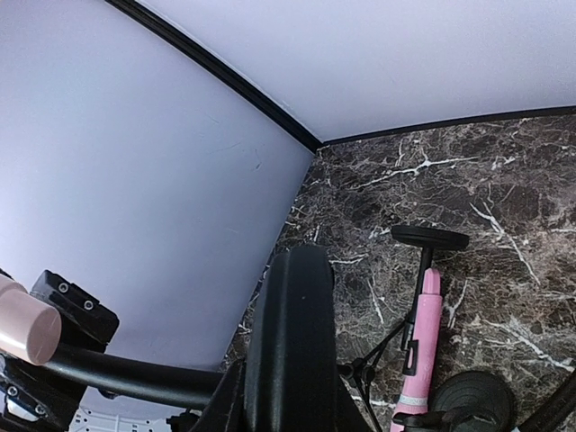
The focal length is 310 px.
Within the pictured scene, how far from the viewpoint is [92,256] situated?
22.43 inches

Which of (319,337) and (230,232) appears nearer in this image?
(319,337)

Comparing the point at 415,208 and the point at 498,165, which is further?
the point at 415,208

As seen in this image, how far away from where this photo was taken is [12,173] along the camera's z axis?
462 millimetres

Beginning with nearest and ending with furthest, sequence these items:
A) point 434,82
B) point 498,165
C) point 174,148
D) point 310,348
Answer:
1. point 310,348
2. point 498,165
3. point 434,82
4. point 174,148

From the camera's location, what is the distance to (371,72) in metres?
0.53

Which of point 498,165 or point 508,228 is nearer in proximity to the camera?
point 508,228

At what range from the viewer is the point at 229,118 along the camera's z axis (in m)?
0.74

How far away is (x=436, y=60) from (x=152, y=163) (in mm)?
602

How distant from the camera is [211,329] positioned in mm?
730

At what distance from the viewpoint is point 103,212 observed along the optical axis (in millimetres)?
581

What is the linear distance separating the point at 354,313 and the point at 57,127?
0.69m

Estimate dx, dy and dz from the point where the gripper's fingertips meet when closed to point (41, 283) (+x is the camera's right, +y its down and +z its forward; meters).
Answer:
(-0.158, -0.008, 0.066)

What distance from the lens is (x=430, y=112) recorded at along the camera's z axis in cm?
54.5

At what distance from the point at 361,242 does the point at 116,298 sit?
0.53 m

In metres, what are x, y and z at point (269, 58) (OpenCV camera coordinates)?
(-0.022, -0.346, 0.617)

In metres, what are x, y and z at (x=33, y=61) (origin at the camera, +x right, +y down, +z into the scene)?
(-0.532, -0.336, 0.461)

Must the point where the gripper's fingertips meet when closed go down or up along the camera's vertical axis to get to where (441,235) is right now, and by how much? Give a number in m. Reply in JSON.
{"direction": "up", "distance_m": 0.030}

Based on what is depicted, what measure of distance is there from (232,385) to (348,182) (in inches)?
24.55

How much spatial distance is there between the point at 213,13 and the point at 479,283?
0.68 m

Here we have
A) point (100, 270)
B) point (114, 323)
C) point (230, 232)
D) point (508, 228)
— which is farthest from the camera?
point (230, 232)

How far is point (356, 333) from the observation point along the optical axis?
466 mm

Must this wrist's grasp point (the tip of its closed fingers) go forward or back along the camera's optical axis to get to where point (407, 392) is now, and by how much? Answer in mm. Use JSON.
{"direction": "forward", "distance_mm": 221}

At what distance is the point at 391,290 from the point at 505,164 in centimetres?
27.3

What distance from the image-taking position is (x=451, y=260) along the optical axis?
0.40m

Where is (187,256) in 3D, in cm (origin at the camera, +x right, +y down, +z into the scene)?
(-21.4, 9.3, 69.3)

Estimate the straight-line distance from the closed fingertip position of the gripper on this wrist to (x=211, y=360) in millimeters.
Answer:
733
